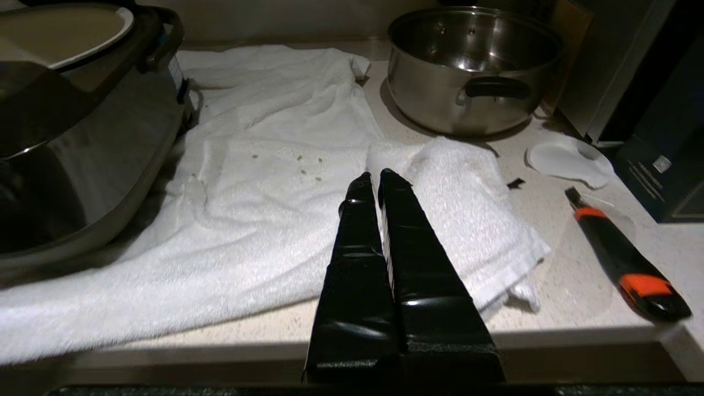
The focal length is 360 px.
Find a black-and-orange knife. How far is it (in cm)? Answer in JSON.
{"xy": [627, 259], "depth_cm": 35.3}
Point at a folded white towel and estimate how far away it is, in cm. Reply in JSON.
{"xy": [462, 186], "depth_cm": 34.3}
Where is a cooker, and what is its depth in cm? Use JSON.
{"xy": [71, 148], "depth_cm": 28.7}
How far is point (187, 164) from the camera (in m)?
0.46
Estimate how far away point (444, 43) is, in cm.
61.1
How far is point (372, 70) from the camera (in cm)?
66.6
